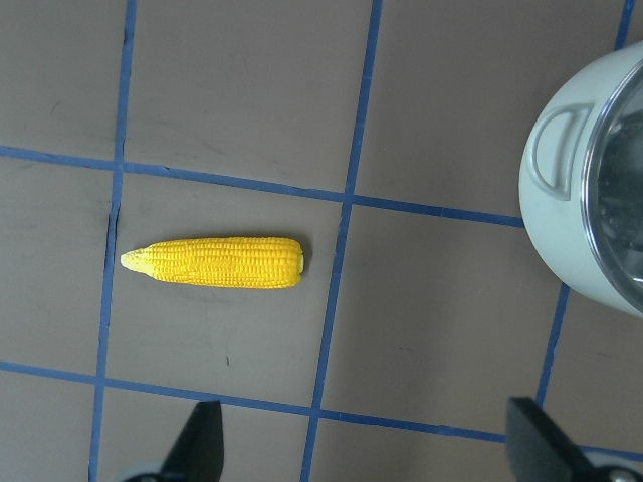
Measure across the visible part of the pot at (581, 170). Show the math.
True span ≈ 20.1 cm
Edge pixels: (581, 70), (581, 293)
Span in pixels = 293 − 70 = 223 px
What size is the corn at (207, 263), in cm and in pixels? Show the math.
True span ≈ 18.3 cm
Edge pixels: (122, 263), (302, 263)
Span in pixels = 302 − 122 = 180 px
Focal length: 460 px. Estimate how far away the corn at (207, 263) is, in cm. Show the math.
Distance = focal length × true span ÷ span in pixels = 460 × 18.3 ÷ 180 = 46.8 cm
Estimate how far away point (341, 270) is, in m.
0.491
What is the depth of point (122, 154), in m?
0.479
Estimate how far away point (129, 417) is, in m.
0.519
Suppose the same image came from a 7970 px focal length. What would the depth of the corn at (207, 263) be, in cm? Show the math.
Distance = focal length × true span ÷ span in pixels = 7970 × 18.3 ÷ 180 = 810.3 cm
